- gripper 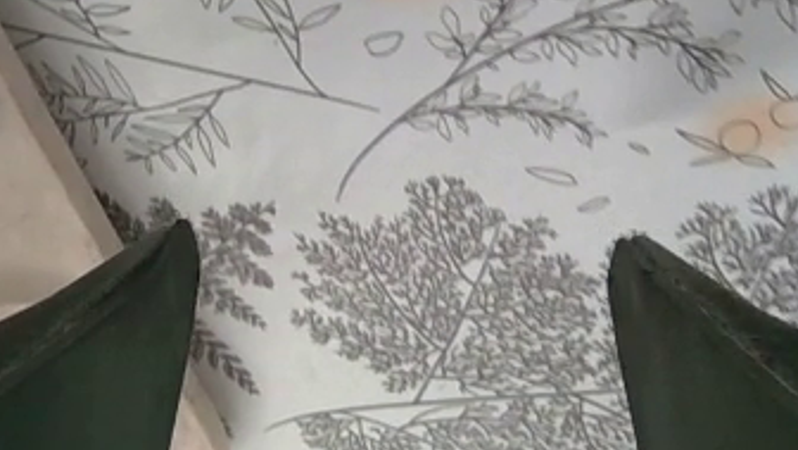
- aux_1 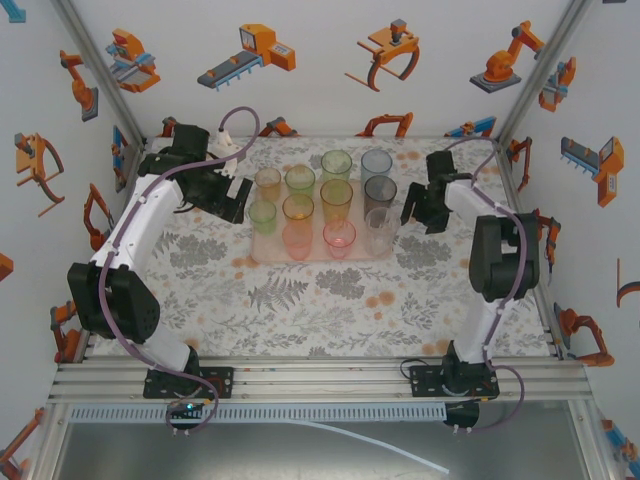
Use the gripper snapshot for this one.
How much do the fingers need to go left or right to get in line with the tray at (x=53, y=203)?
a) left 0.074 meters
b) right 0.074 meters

a

